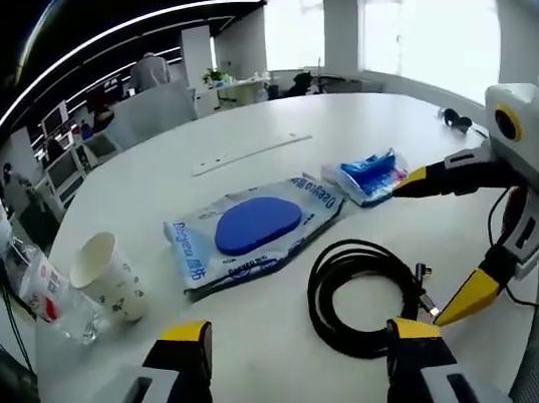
Input: what depth is the blue lid at
Roughly is fine. Don't use digits.
Output: twenty-five centimetres
Input: Could you tell me how long the blue lid is in the real world? Roughly is fine. Don't use digits.
Output: eleven centimetres
